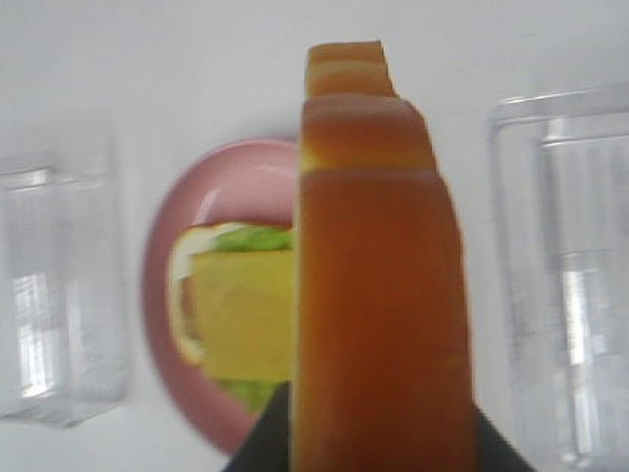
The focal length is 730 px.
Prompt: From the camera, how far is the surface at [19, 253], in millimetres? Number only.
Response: 618

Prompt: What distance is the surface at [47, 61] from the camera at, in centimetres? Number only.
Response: 59.5

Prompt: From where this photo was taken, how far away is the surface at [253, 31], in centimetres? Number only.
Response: 48.7

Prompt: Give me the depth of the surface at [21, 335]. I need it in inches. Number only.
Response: 24.4

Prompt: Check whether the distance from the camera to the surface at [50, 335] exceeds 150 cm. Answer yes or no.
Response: No.

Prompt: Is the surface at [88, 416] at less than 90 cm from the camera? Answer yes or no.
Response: Yes.

